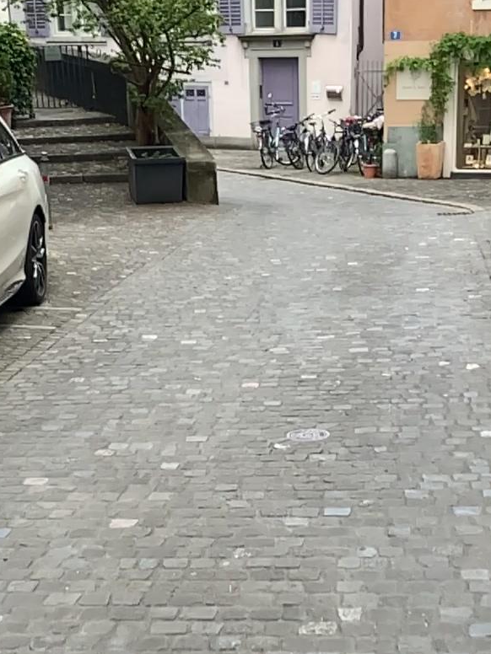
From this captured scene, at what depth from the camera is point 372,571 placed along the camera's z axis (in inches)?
158

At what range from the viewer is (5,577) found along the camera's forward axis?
13.4ft

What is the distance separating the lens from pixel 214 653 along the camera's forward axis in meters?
3.50

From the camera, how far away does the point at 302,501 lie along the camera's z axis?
15.3ft
